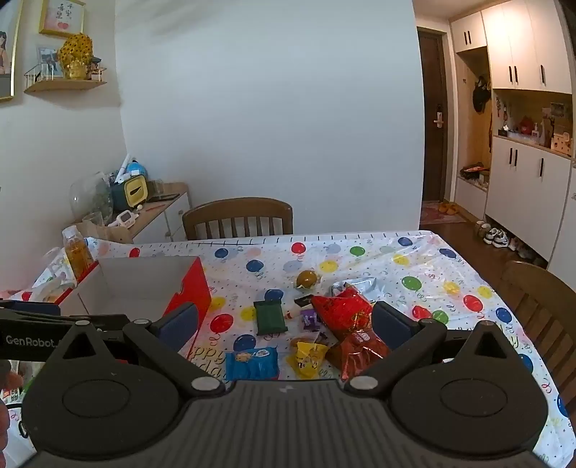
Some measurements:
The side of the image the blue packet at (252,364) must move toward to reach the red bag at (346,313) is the right.
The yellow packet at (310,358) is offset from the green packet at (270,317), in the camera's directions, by 6 cm to the right, 3 cm down and 12 cm back.
